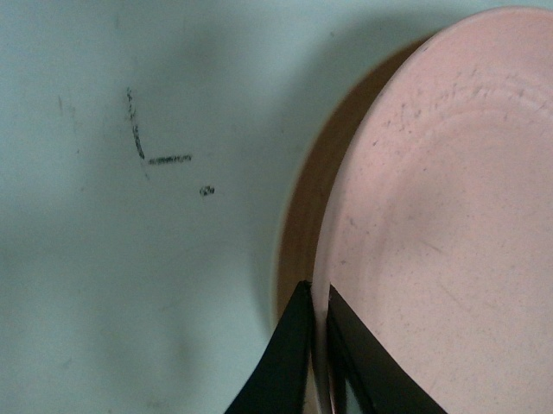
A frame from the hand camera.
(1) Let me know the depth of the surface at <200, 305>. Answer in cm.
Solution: 13.1
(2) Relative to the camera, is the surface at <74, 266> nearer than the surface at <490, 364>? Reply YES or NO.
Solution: YES.
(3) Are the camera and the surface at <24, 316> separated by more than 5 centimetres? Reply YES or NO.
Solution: YES.
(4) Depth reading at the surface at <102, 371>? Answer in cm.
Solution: 12.1
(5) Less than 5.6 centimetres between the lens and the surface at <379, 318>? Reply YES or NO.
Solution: NO.
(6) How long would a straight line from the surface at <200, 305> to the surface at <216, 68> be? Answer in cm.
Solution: 9.3
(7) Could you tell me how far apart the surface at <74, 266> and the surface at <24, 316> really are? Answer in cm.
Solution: 2.2
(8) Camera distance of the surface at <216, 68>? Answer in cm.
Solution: 13.6
